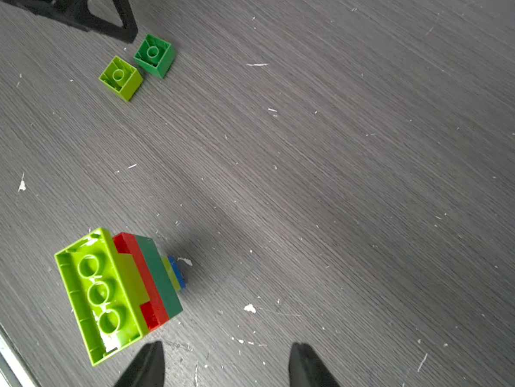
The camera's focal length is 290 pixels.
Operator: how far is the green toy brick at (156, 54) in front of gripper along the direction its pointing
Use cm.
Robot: about 28.2 centimetres
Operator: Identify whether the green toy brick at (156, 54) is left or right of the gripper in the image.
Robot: left
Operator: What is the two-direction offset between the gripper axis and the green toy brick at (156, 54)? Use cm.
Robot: left: 8.5 centimetres, then up: 7.1 centimetres
